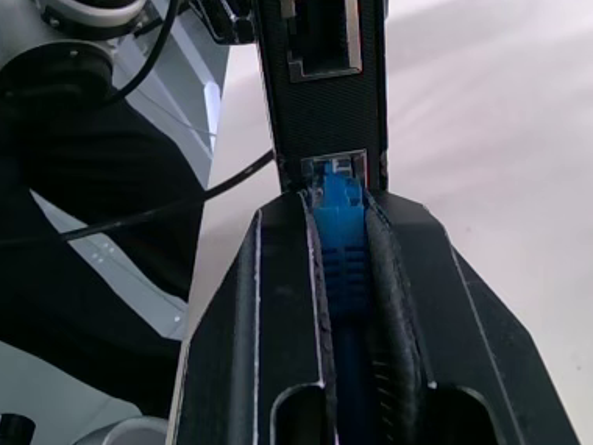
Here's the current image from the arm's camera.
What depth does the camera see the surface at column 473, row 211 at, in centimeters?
28.8

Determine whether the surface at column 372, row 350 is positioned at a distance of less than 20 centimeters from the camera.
yep

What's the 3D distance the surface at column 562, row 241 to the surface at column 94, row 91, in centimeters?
23.7

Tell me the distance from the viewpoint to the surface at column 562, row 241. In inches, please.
10.0

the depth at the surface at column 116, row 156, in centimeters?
82.7

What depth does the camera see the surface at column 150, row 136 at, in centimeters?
85.8

